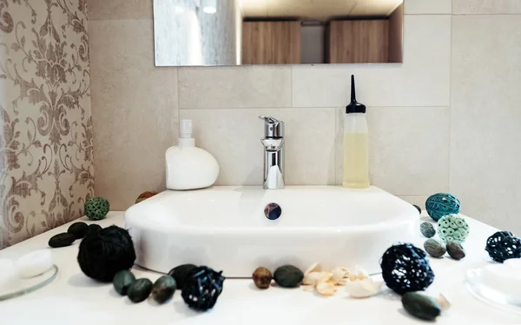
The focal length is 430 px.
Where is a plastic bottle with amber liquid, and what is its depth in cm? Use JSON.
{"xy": [355, 144], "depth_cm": 87.9}
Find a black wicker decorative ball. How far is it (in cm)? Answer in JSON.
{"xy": [106, 253], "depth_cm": 54.2}
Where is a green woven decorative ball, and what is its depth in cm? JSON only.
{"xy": [442, 205], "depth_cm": 78.6}
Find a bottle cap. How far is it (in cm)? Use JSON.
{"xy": [353, 102], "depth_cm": 87.8}
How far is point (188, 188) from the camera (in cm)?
86.0
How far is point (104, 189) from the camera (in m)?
0.946
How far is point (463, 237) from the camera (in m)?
0.665
